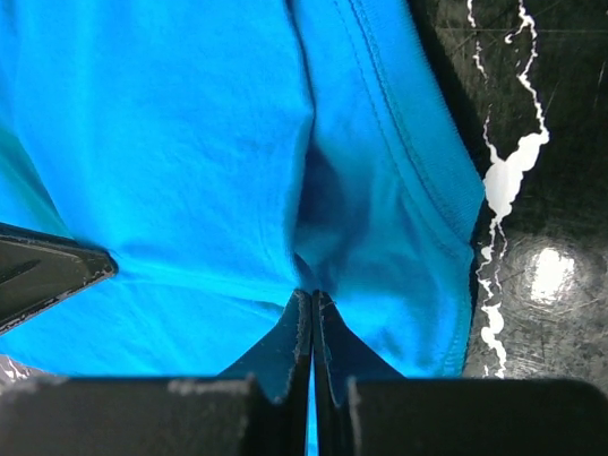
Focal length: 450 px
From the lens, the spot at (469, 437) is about 3cm away.
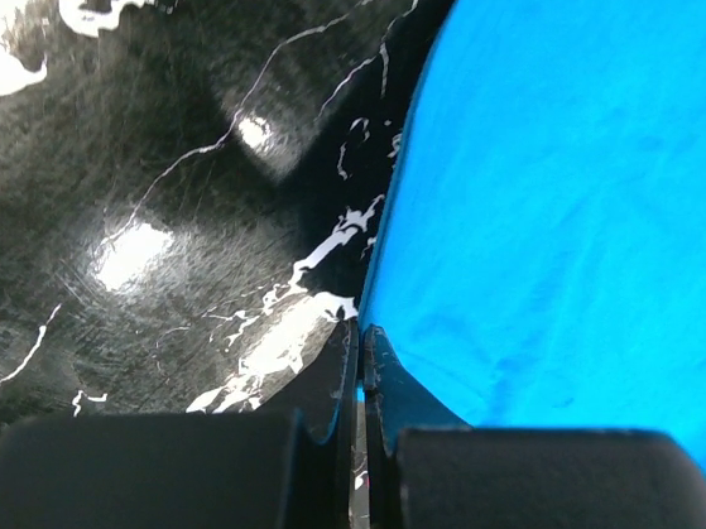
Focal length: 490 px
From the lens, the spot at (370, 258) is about 21cm away.
